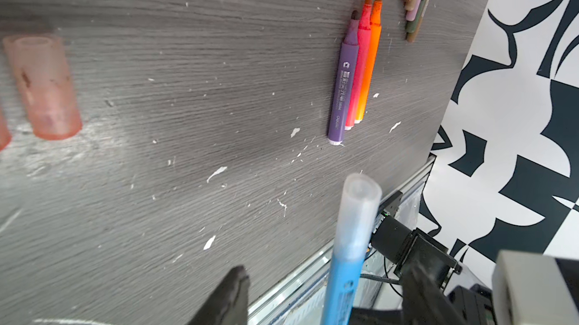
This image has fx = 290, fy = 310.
* **the translucent pinkish pen cap at (33,51) left-right relation to gripper:** Left.
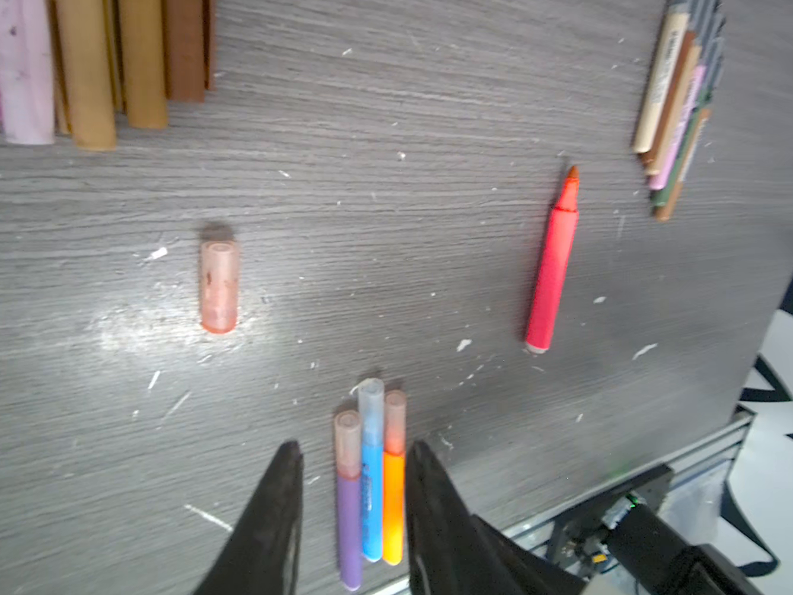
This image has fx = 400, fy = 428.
* **the translucent pinkish plastic pen cap at (220,252) left-right relation to gripper:** Left.
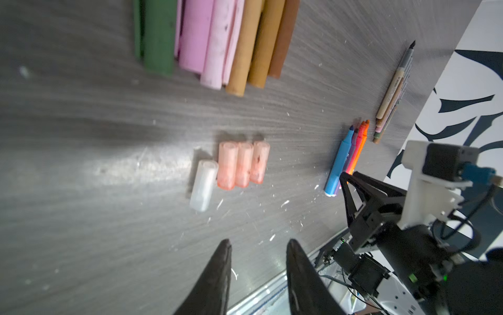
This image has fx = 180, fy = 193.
* **the orange pen at (365,124) left-right relation to gripper:** Right.
